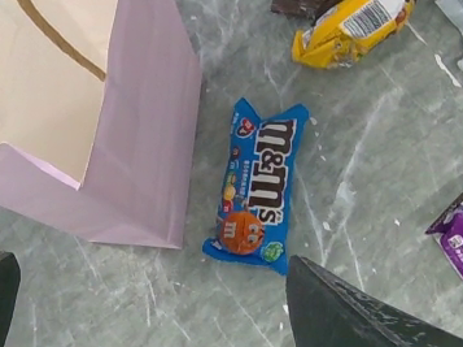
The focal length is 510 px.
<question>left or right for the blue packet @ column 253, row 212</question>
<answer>Right</answer>
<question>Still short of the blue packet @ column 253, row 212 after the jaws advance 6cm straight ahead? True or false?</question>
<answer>True</answer>
